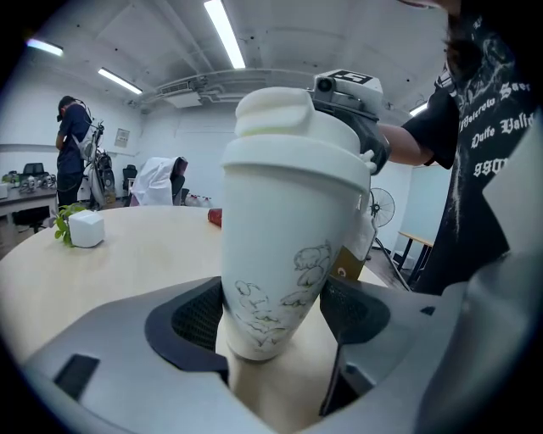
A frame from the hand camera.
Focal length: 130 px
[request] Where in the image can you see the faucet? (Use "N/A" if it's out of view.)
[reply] N/A
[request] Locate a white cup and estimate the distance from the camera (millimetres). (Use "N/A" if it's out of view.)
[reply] <284, 254>, 50 mm
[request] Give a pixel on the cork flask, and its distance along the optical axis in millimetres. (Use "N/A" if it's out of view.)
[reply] N/A
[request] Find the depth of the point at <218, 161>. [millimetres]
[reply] Roughly 2864 mm.
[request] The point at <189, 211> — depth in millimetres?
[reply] Roughly 581 mm.
